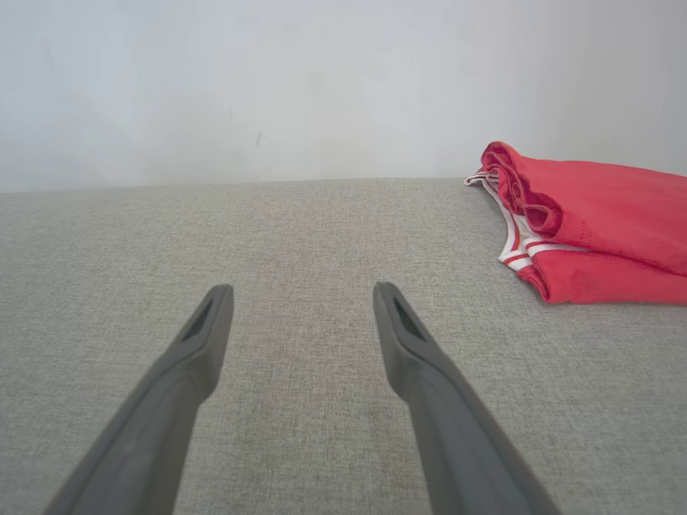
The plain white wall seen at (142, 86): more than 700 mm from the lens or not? nope
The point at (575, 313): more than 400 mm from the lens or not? nope
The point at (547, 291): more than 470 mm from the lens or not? nope
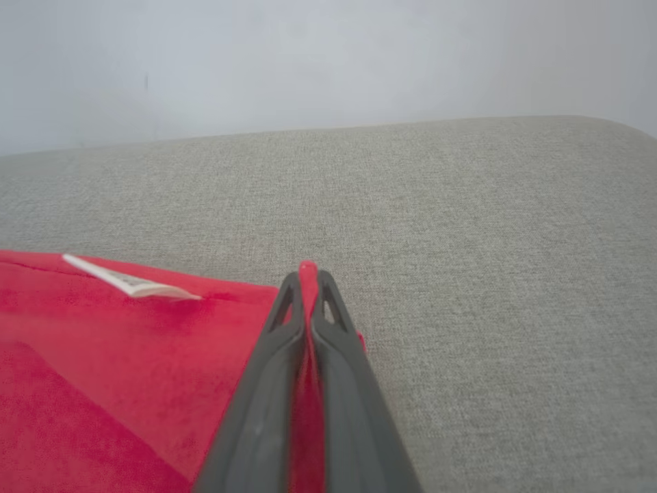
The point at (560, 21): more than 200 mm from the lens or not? yep
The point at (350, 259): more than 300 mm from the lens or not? nope
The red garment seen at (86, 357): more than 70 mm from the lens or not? yep
